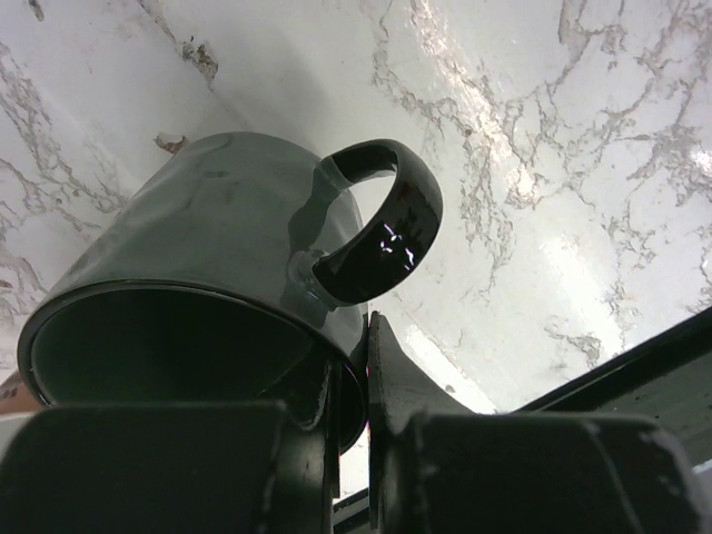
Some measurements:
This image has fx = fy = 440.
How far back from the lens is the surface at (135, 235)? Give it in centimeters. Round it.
10 centimeters
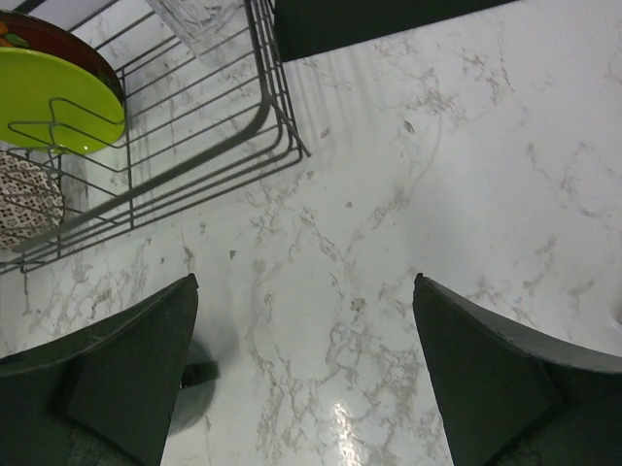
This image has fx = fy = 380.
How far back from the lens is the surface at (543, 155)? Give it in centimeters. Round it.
27 centimeters
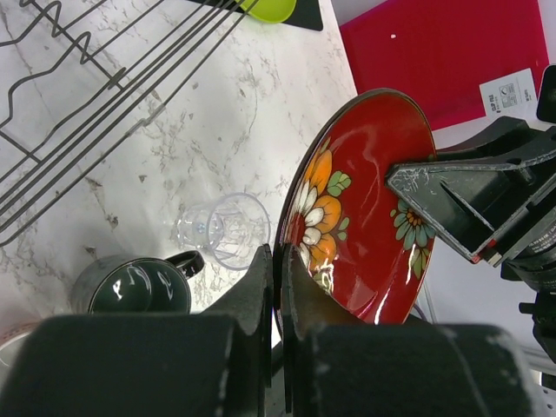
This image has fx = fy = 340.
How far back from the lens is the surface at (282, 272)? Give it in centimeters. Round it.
11 centimeters
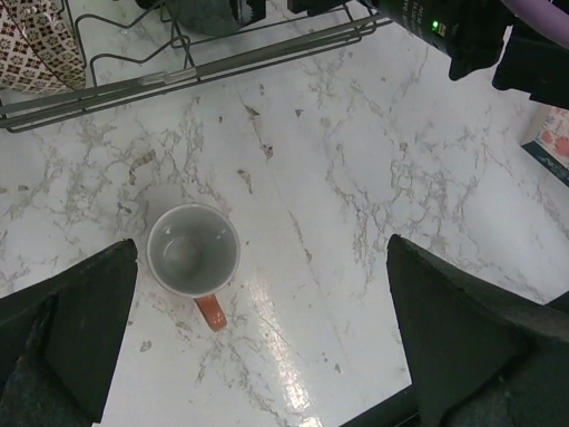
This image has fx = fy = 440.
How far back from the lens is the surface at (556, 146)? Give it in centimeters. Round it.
54 centimeters
